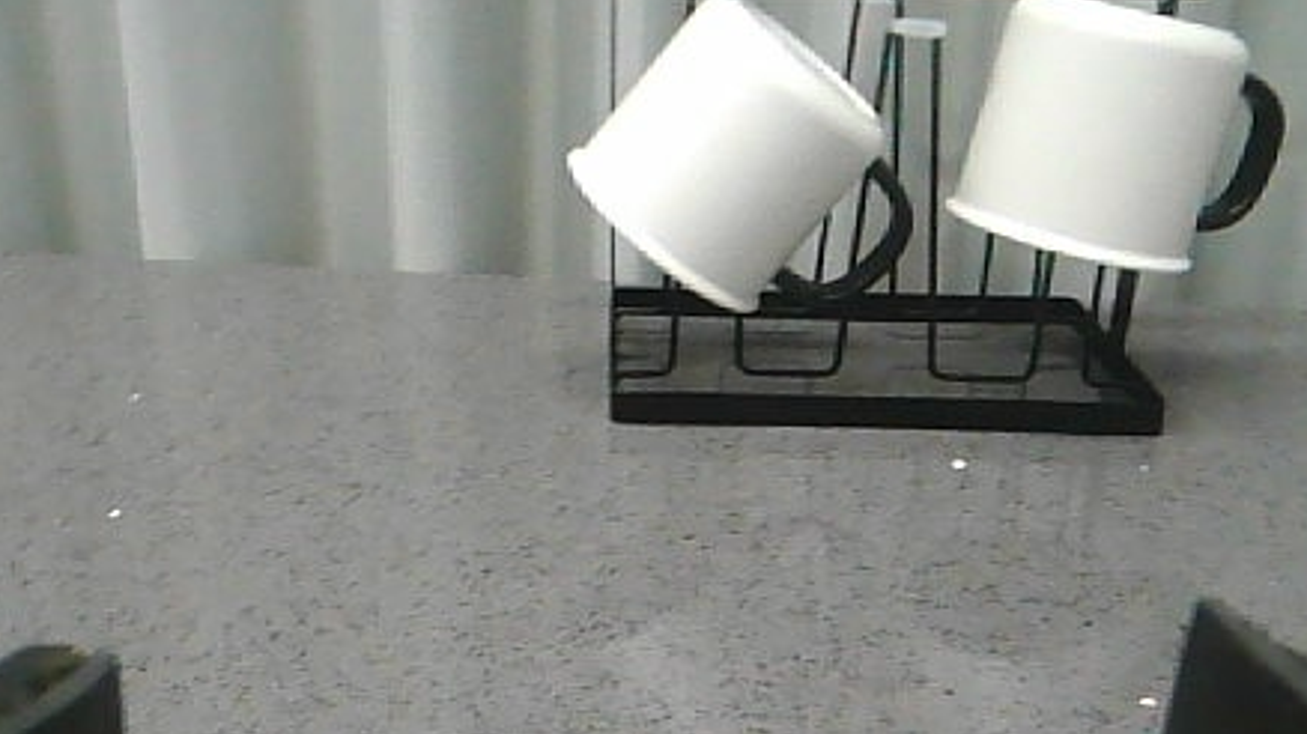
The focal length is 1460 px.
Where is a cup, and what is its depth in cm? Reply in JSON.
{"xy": [1108, 108], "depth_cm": 51.2}
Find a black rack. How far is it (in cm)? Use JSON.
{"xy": [935, 353], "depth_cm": 67.2}
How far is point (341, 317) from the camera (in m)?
0.703
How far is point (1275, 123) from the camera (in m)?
0.574
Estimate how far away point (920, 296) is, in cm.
70.7
